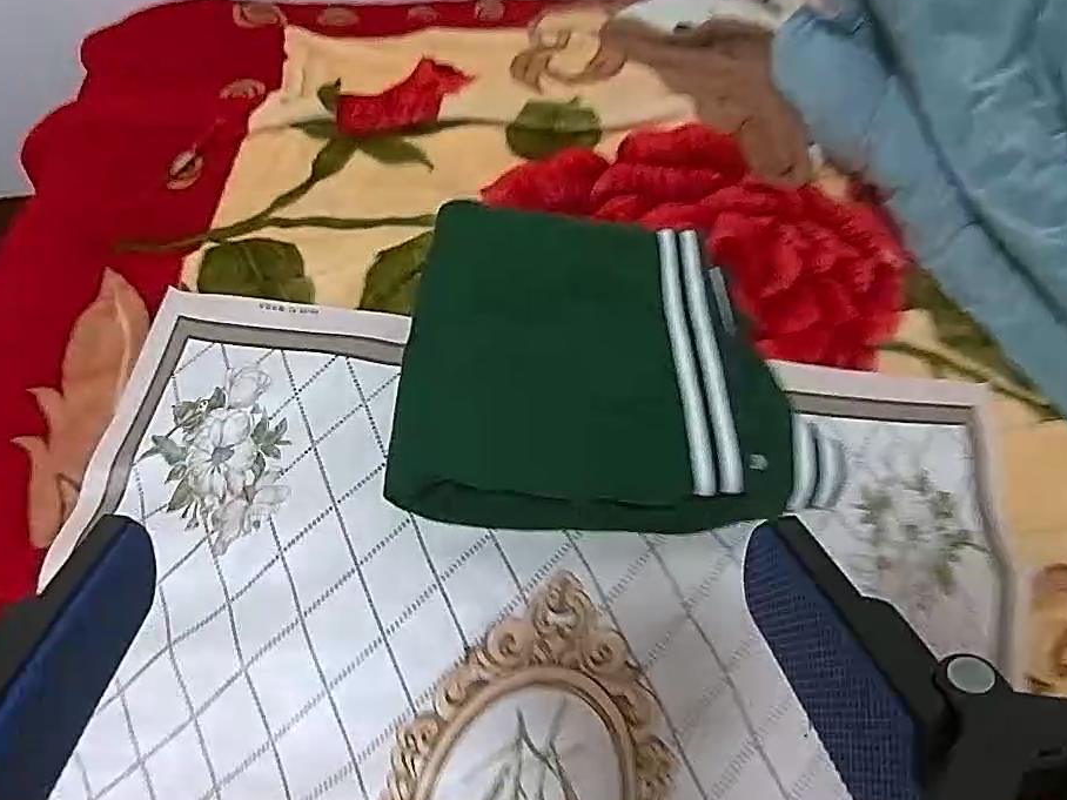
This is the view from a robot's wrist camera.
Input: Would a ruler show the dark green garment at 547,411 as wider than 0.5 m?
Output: no
